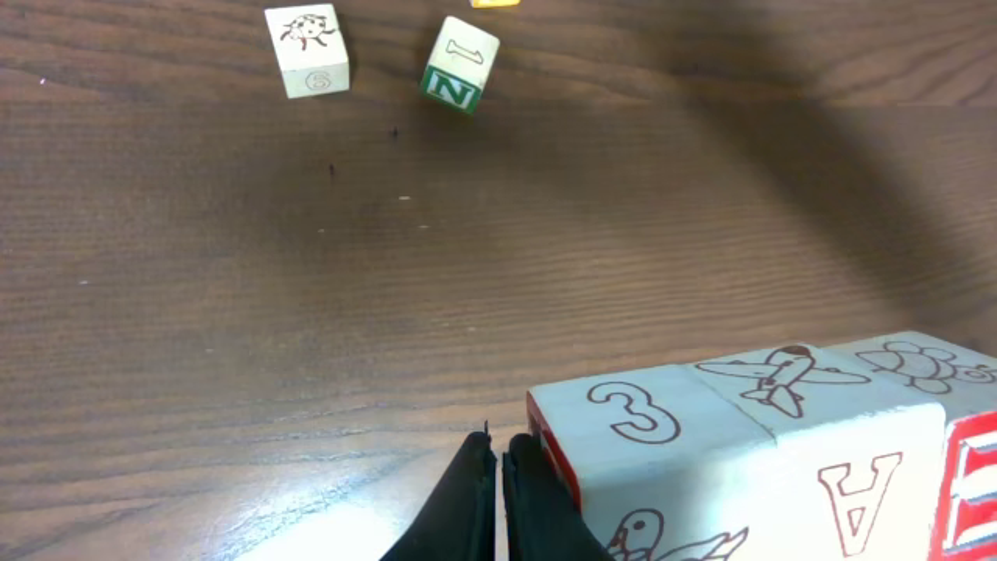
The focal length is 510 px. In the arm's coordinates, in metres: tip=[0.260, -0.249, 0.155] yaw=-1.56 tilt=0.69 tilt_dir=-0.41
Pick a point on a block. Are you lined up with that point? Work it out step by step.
Block: at (306, 33)
Where the gripper would land if it went straight down: (394, 400)
Offset right in the picture: about -0.051 m
Offset up in the picture: about 0.165 m
Picture right, in the arm's axes = (cos(yaw), sin(yaw)) = (cos(-1.56), sin(-1.56)) = (0.011, -1.000)
Picture up, in the arm's axes = (-sin(yaw), cos(yaw)) = (1.000, 0.011)
Move = offset right * picture right + offset up * picture up = -0.051 * (0.011, -1.000) + 0.165 * (1.000, 0.011) = (0.164, 0.053) m
Goal = tip + move = (0.260, -0.249) + (0.164, 0.053) = (0.424, -0.196) m
Distance to move = sqrt(0.164^2 + 0.053^2) = 0.172 m
Lined up (within 0.02 m)? 0.172 >= 0.02, so no
